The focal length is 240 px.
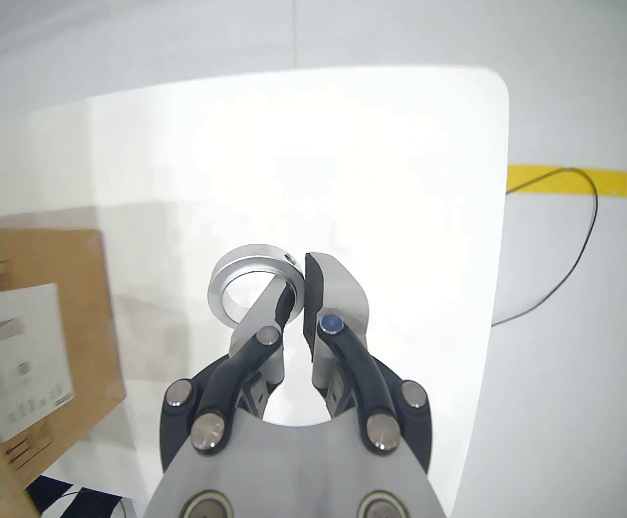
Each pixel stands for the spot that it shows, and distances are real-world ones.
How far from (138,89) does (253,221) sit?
20.0cm

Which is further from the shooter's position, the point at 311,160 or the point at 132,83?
the point at 132,83

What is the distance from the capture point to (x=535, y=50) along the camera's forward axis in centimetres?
71.7

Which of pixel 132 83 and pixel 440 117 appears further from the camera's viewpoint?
pixel 132 83

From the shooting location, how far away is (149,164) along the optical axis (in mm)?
261

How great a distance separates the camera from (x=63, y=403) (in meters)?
0.229

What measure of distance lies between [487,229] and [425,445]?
25.9cm

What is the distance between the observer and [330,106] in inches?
9.46

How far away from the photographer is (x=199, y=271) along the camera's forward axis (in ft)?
0.913

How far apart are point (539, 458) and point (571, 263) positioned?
806 mm

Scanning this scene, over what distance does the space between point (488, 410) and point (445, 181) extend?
1.031 m

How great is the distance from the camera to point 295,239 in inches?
10.40

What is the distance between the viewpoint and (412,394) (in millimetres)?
71

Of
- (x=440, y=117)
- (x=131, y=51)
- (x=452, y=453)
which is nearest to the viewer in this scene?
(x=440, y=117)

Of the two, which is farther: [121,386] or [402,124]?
[121,386]

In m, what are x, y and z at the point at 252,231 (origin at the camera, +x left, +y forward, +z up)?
(0.065, 0.266, 0.031)

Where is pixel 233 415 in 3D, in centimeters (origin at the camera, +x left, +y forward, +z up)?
(1.9, 6.1, -4.0)

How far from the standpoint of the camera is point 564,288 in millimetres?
800

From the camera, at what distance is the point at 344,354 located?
0.079 metres

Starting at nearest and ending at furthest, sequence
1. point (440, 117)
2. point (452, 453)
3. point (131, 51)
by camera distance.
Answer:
1. point (440, 117)
2. point (452, 453)
3. point (131, 51)

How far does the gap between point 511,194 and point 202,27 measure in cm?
122.1

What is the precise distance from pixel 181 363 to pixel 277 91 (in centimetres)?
33.7

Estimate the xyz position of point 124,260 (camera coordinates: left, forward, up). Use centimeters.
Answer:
(22.4, 28.2, 0.0)
